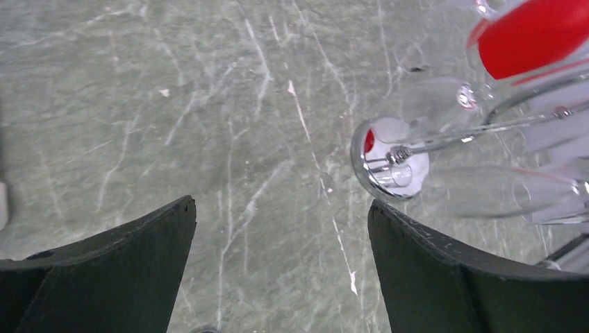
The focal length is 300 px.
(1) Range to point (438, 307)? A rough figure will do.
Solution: 3 in
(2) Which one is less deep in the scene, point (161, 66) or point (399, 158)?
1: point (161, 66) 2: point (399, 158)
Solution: 1: point (161, 66)
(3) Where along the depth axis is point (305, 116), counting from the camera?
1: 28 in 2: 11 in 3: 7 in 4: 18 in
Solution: 4: 18 in
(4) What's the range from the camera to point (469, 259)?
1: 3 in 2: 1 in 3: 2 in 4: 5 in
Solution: 1: 3 in
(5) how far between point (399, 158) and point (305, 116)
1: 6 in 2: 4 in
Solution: 1: 6 in
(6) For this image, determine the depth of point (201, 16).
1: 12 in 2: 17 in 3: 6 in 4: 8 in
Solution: 2: 17 in
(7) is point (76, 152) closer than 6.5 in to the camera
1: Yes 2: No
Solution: 2: No
